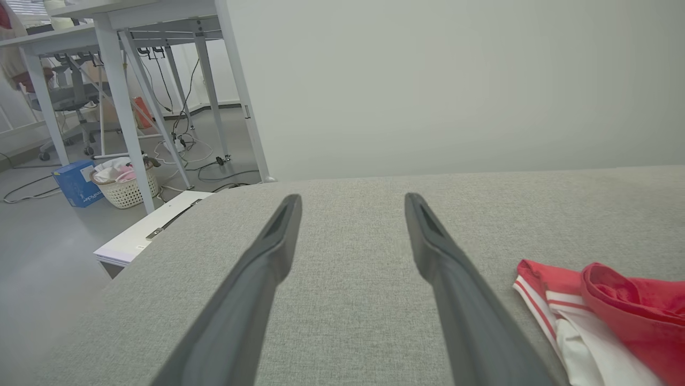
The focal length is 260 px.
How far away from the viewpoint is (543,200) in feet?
1.144

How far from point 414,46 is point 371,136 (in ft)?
0.725

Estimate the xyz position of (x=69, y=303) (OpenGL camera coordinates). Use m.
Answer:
(-0.885, -0.392, -0.790)

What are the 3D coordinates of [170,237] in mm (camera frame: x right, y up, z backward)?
(-260, -83, -388)

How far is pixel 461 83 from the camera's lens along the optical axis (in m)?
0.575

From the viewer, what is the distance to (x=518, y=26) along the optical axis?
0.506m

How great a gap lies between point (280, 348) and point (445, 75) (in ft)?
1.923

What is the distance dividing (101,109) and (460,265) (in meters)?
2.722

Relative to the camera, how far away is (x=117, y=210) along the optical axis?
1.268 meters

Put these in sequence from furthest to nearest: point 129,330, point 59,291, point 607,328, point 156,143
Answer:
point 156,143, point 59,291, point 129,330, point 607,328

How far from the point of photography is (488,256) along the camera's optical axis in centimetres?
27.1

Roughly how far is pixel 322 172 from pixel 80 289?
36.59 inches

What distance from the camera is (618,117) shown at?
557 mm

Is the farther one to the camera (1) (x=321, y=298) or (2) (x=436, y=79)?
(2) (x=436, y=79)

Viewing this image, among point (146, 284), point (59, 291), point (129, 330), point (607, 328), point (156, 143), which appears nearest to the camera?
point (607, 328)

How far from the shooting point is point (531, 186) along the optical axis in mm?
390

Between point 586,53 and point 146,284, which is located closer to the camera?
point 146,284

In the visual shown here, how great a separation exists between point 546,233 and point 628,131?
534 millimetres

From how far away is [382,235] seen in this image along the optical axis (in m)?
0.318

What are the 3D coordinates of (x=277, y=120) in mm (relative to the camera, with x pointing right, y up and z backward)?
(-173, 164, -691)

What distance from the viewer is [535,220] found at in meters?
0.313

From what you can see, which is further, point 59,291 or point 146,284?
point 59,291

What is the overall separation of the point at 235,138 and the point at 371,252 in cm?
201.4
